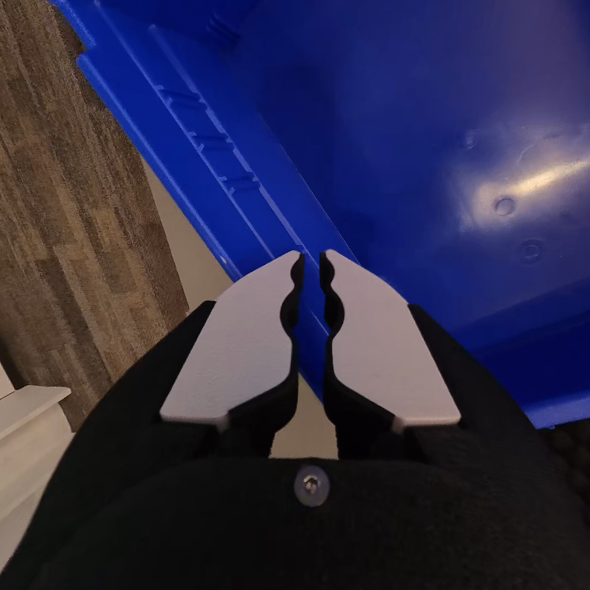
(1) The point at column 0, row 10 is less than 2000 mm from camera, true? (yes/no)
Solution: Yes
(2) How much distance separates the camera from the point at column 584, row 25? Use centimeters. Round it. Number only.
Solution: 12
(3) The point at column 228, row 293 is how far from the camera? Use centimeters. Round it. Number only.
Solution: 10
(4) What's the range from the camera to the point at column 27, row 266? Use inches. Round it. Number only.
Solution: 63
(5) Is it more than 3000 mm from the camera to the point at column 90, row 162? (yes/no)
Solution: No
